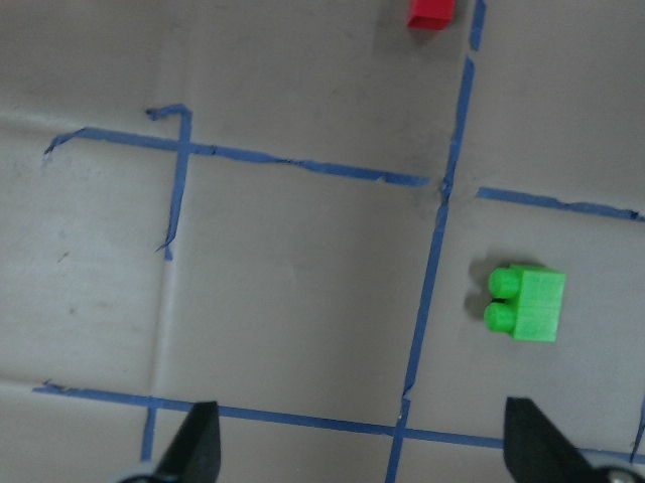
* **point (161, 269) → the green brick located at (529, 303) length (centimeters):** 32.7
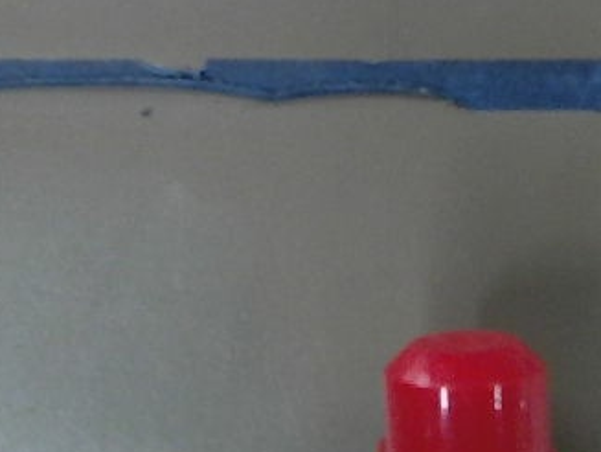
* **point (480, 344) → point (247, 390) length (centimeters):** 5.4
